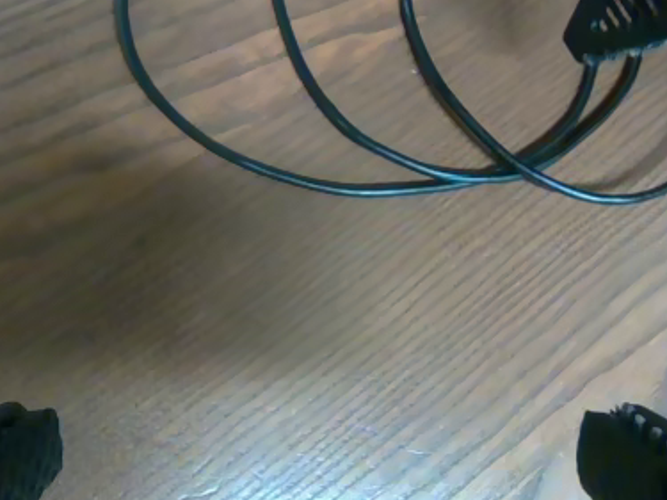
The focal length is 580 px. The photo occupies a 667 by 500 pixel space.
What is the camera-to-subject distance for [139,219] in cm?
21.5

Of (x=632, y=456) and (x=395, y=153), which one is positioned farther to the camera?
(x=395, y=153)

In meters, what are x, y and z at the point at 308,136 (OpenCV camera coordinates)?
(-0.011, -0.048, 0.240)

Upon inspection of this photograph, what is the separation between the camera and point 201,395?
20.6 cm

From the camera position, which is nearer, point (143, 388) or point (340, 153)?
point (143, 388)

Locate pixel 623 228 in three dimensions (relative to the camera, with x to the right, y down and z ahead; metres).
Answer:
(0.133, -0.010, 0.267)

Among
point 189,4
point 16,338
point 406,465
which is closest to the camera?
point 16,338

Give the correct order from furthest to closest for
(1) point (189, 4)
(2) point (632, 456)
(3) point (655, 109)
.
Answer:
(3) point (655, 109)
(1) point (189, 4)
(2) point (632, 456)

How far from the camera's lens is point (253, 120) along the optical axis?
0.774ft

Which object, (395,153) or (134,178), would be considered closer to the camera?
(134,178)

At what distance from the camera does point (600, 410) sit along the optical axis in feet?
0.797

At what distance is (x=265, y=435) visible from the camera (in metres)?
0.209

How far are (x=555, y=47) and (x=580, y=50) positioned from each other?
2.51 inches

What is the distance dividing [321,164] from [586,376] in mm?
142

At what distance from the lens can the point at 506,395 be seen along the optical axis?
234 millimetres

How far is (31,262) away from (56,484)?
7.6 cm

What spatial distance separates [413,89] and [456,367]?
0.122m

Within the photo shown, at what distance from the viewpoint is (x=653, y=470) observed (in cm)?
8.4

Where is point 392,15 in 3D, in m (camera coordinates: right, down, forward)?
(0.027, -0.109, 0.265)

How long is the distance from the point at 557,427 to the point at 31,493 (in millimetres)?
202

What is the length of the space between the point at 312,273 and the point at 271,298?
0.062ft

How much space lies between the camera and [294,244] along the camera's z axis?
22.8cm

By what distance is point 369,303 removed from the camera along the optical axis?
9.04 inches
